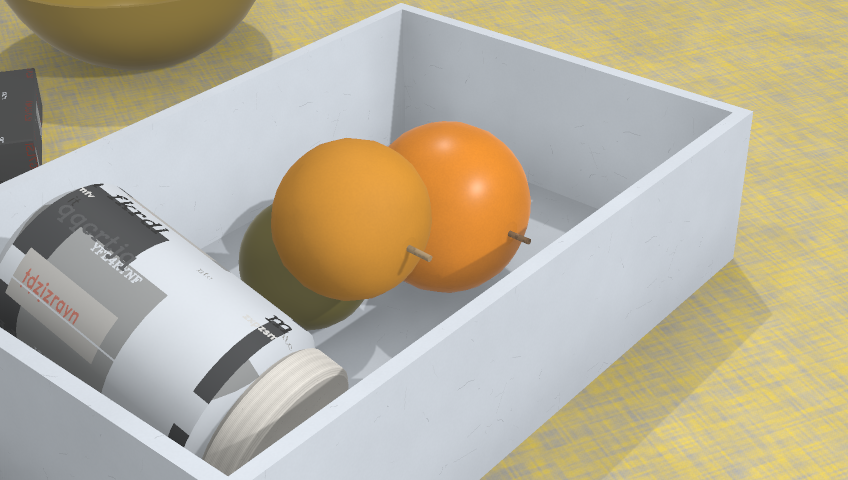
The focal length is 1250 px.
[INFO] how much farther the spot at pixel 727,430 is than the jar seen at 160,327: 6.5 centimetres
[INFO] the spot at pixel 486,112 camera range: 62.9 centimetres
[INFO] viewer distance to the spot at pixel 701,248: 54.1 centimetres
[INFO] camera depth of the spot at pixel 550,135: 60.7 centimetres
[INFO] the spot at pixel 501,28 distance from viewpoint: 80.3 centimetres
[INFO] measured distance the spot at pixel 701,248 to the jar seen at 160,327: 24.6 centimetres
